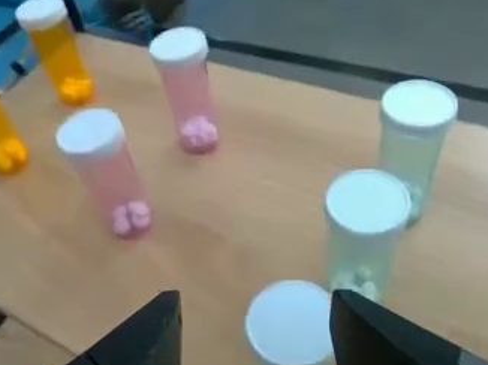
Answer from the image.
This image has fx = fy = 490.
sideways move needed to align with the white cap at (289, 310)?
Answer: right by 0.9 cm
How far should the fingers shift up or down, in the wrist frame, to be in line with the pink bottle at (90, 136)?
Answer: up by 2.2 cm
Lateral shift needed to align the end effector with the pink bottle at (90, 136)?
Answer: left by 6.1 cm
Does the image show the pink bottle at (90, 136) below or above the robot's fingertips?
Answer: above
